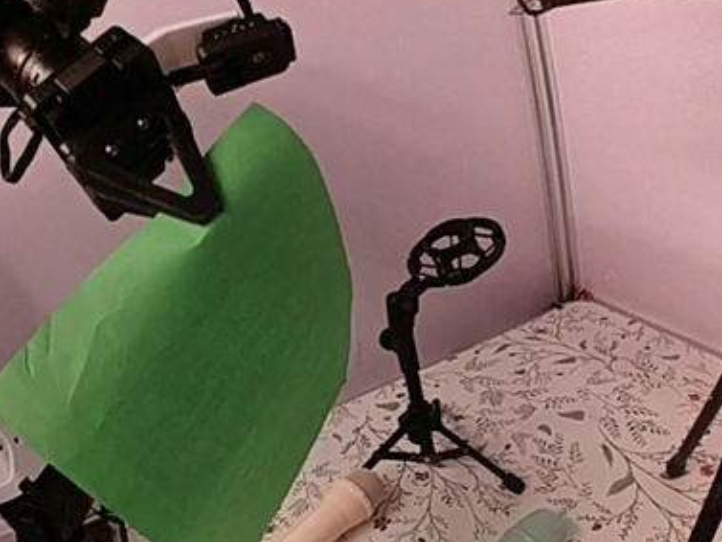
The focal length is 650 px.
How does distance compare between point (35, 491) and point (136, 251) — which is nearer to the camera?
point (136, 251)

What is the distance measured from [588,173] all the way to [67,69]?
0.756 meters

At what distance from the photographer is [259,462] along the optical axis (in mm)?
335

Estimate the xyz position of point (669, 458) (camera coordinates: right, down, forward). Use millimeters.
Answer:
(306, 179, 576)

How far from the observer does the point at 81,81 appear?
294mm

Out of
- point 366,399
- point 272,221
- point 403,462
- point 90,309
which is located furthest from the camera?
point 366,399

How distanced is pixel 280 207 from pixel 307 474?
434mm

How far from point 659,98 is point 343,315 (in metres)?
0.548

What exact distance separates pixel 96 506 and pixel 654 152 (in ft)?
2.628

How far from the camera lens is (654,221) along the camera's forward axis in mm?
795

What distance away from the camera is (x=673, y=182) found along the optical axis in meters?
0.744

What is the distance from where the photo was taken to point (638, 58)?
0.728 m

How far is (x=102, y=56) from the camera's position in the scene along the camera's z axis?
29.8cm

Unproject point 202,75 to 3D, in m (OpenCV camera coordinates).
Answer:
(-0.088, -0.110, 0.348)

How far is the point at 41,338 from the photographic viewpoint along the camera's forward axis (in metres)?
0.266

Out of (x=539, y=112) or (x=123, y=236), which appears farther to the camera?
(x=539, y=112)

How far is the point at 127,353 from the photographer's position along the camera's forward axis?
275 mm

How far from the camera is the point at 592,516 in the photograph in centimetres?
53.4

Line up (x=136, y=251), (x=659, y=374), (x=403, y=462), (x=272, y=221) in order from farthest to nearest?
(x=659, y=374)
(x=403, y=462)
(x=272, y=221)
(x=136, y=251)

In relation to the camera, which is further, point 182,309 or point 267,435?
point 267,435

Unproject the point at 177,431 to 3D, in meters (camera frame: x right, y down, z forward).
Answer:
(-0.086, 0.074, 0.291)

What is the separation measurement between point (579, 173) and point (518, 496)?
0.509 m

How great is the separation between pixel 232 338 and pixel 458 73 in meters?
0.650
